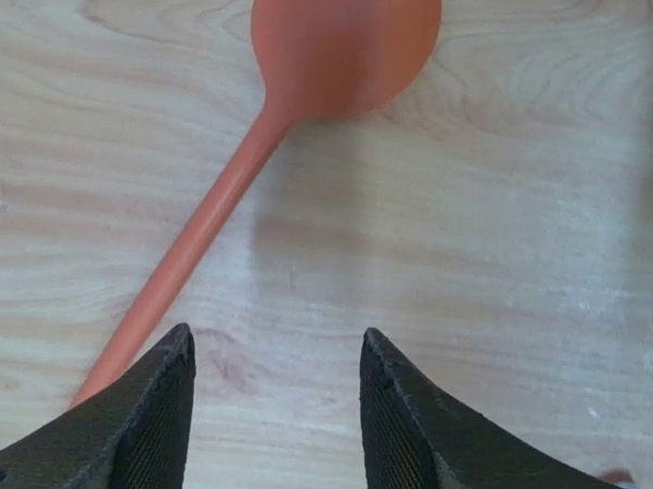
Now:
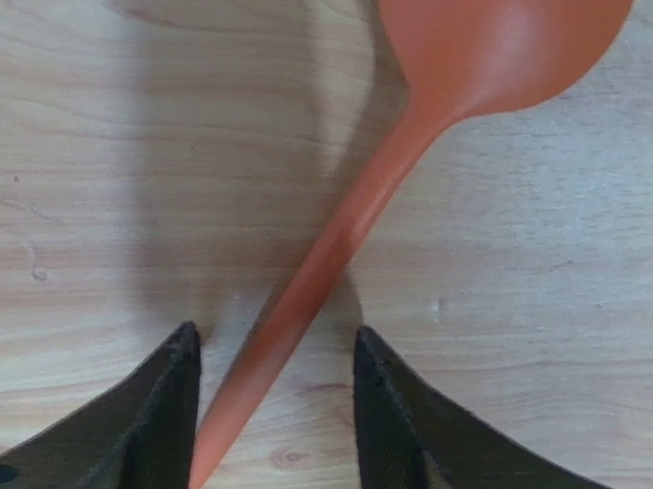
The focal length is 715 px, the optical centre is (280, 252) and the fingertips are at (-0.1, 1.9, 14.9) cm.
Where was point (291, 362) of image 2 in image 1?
[173, 305]
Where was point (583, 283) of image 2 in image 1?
[403, 271]
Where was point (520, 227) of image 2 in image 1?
[355, 217]
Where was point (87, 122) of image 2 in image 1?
[53, 93]
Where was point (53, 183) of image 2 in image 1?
[22, 135]
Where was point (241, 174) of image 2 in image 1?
[153, 146]
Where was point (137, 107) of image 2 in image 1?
[89, 87]
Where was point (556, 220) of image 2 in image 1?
[383, 216]
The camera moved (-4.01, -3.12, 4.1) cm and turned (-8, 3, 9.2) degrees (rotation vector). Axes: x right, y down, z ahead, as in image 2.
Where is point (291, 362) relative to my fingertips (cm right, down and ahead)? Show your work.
Same point in image 1: (173, 305)
Lens distortion: small
With the camera's turn undone = (173, 305) rotated by (8, -3, -9.2) degrees = (137, 225)
Disparity in x = 137 - 291 = -154 px
Pixels from centre = 137 - 280 = -143 px
Depth = (focal length * move right - pixels from centre * move ahead) / disparity = (715 * (-4.01) - (-143) * 4.1) / (-154) = (-2867.15 - (-586.3)) / (-154) = -2280.85 / (-154) = 14.8 cm
Right of the camera = (x - centre x) * depth / focal length = (291 - 280) * 14.8 / 715 = 0.2 cm
Down from the camera = (y - centre y) * depth / focal length = (362 - 252) * 14.8 / 715 = 2.3 cm
From the fingertips = (right, down, depth) - fingertips = (0.2, 2.3, 14.8) - (-0.1, 1.9, 14.9) = (0.3, 0.4, -0.1) cm
Between the fingers? yes
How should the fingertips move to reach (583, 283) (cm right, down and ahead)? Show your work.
Same point in image 1: (403, 271)
Lens distortion: small
With the camera's turn undone = (403, 271) rotated by (8, -3, -9.2) degrees = (359, 154)
Disparity in x = 359 - 583 = -224 px
Pixels from centre = 359 - 280 = 79 px
Depth = (focal length * move right - pixels from centre * move ahead) / disparity = (715 * (-4.01) - 79 * 4.1) / (-224) = (-2867.15 - 323.9) / (-224) = -3191.05 / (-224) = 14.2 cm
Right of the camera = (x - centre x) * depth / focal length = (583 - 280) * 14.2 / 715 = 6.0 cm
Down from the camera = (y - centre y) * depth / focal length = (283 - 252) * 14.2 / 715 = 0.6 cm
From the fingertips = (right, down, depth) - fingertips = (6.0, 0.6, 14.2) - (-0.1, 1.9, 14.9) = (6.1, -1.3, -0.7) cm
Between the fingers? no
